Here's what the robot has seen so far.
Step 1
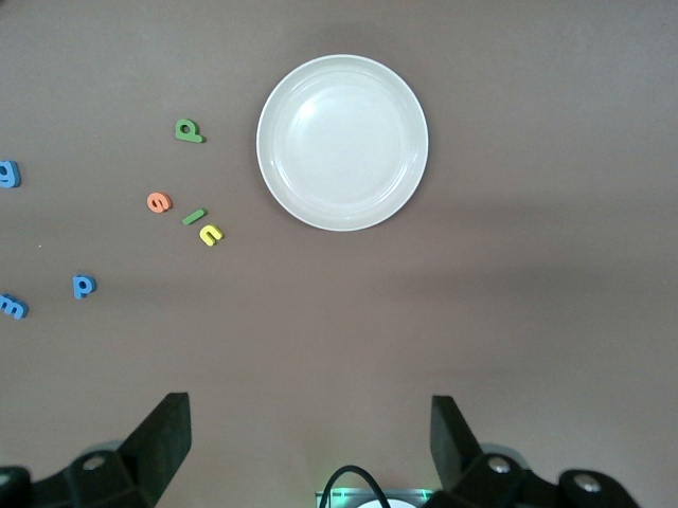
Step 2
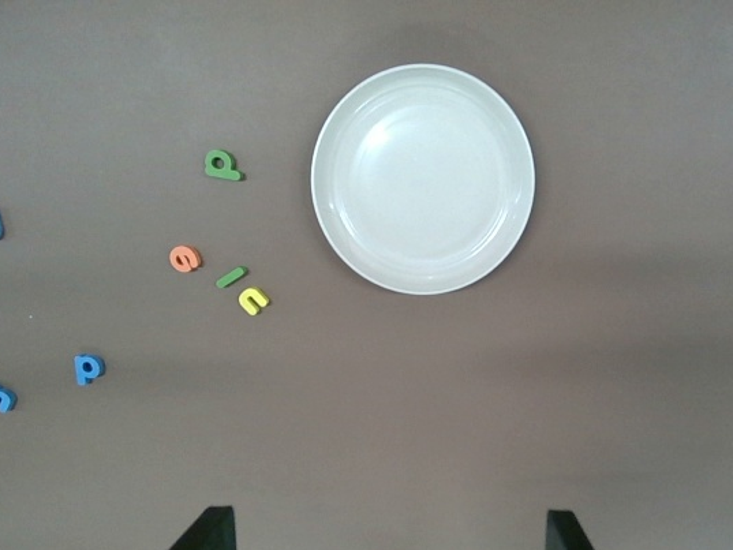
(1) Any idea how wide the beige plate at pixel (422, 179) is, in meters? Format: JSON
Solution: {"answer_m": 0.199}
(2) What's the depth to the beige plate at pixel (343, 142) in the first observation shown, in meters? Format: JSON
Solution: {"answer_m": 0.489}
